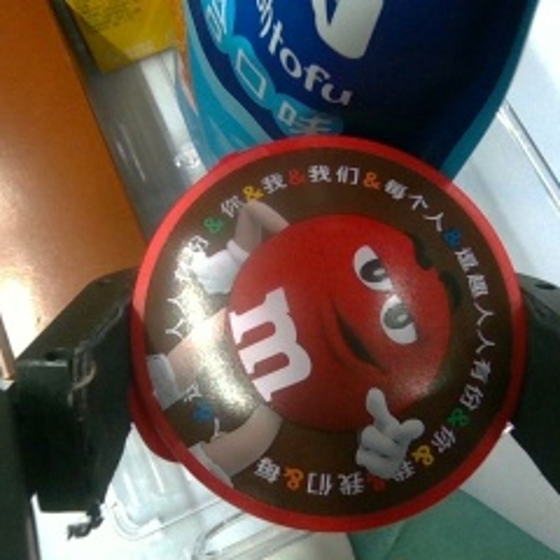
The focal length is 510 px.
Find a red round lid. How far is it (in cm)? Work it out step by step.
Location: (330, 313)
Opposite edges: (134, 333), (523, 333)
Apparent size = 523 - 134 = 389 px
True size ≈ 6.6 cm
Distance from the camera = focal length × true size / apparent size = 510 × 6.6 / 389 = 8.7 cm
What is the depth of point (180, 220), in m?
0.09
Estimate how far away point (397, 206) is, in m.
0.09
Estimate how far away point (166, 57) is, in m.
0.22
